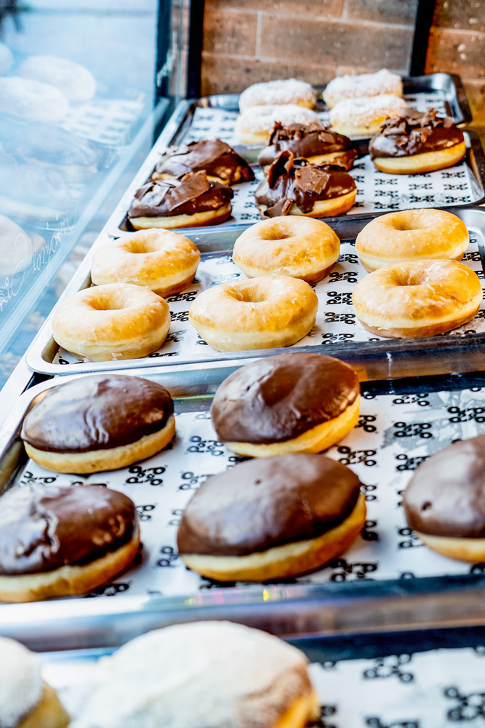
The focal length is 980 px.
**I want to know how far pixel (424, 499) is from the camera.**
I'd say 20.7 inches.

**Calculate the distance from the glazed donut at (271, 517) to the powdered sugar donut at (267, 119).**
Close to 23.0 inches.

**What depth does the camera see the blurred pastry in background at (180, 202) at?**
Its depth is about 32.1 inches.

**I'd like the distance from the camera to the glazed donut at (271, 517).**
Estimated at 20.4 inches.

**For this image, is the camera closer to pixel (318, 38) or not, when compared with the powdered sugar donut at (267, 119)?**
no

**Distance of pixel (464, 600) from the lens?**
Roughly 19.1 inches.

